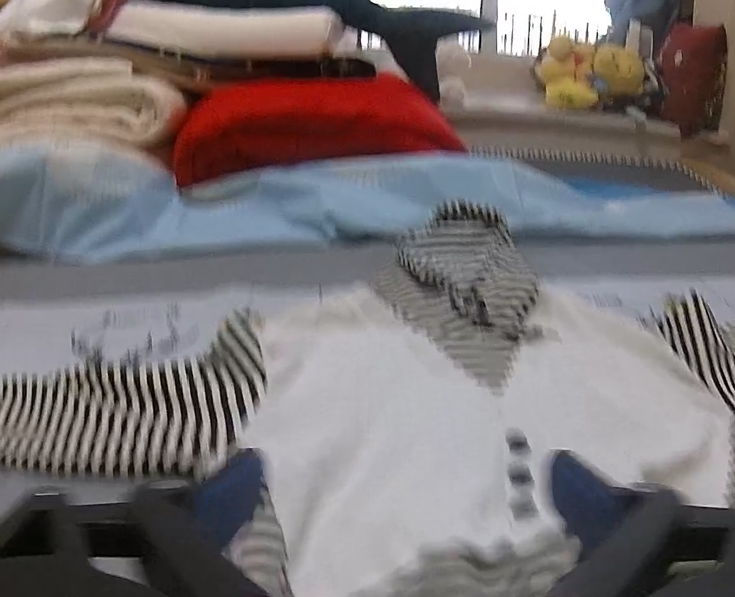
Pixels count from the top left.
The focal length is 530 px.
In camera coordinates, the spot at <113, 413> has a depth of 49.2 centimetres.
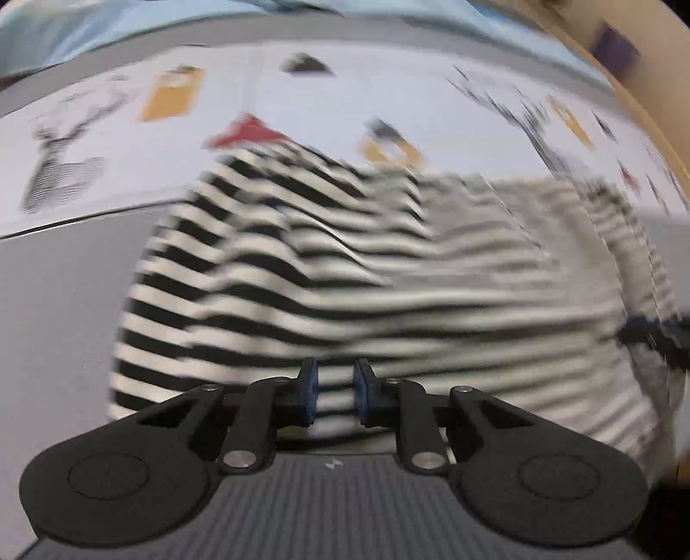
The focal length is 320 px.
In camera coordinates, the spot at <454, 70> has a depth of 38.4 centimetres.
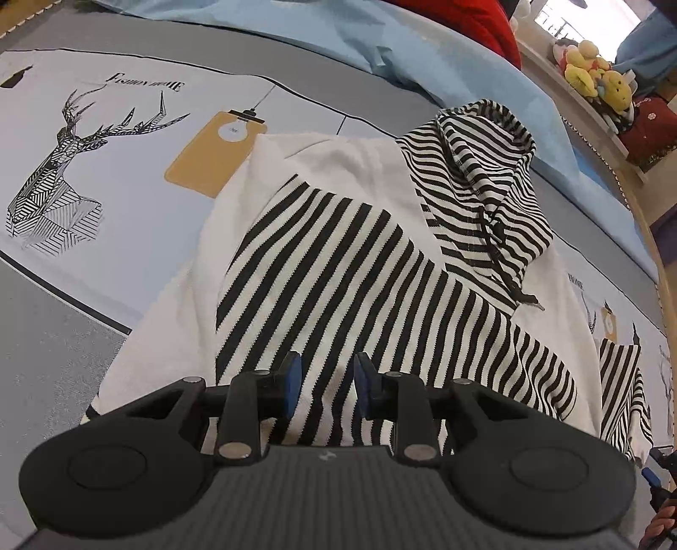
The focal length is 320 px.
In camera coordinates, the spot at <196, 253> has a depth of 21.9 centimetres.
